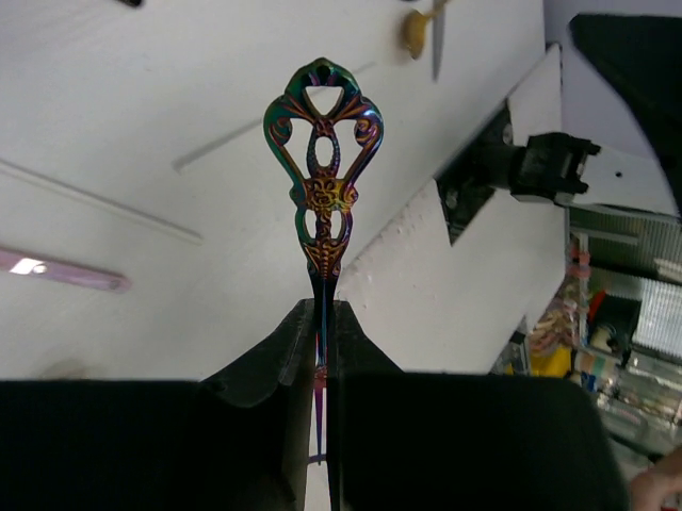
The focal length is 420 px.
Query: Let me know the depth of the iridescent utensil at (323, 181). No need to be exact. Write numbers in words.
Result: Twelve centimetres
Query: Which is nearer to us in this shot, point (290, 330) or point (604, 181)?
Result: Point (290, 330)
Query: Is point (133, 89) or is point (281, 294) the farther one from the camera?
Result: Point (281, 294)
